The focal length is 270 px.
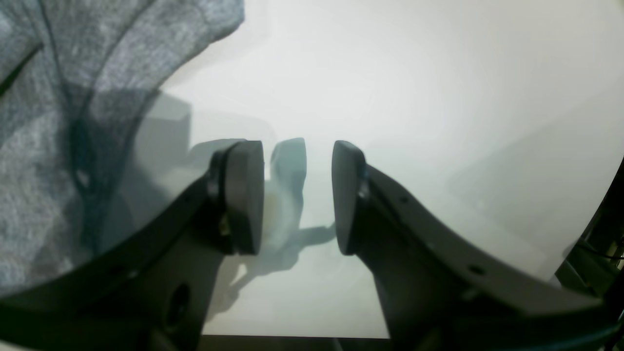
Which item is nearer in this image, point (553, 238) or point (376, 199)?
point (376, 199)

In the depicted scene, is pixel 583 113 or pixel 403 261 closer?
pixel 403 261

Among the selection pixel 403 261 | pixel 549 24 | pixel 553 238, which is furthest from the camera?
pixel 553 238

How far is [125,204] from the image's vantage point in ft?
0.38

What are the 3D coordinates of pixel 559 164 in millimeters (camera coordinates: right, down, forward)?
(215, -10, 230)

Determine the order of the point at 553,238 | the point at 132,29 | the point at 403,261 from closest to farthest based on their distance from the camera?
1. the point at 403,261
2. the point at 132,29
3. the point at 553,238

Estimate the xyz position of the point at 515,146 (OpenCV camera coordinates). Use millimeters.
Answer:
(152, -22, 199)

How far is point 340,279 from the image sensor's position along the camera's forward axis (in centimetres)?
19.4

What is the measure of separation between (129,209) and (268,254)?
0.08m

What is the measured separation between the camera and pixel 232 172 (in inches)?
3.12

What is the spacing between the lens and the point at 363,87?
13.5cm

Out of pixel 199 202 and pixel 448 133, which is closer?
pixel 199 202

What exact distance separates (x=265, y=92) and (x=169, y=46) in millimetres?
40

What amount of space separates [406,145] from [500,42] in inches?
3.09

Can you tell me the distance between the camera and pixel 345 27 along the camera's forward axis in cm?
11.9

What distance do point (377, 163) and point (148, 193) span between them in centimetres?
11.8

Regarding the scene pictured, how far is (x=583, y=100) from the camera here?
20.5cm

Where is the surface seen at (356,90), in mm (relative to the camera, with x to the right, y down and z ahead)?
(22, -43, 134)

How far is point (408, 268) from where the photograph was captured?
0.07 metres

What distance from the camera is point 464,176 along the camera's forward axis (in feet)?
0.63

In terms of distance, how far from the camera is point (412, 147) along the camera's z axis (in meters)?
0.16

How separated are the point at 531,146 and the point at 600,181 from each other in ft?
0.47
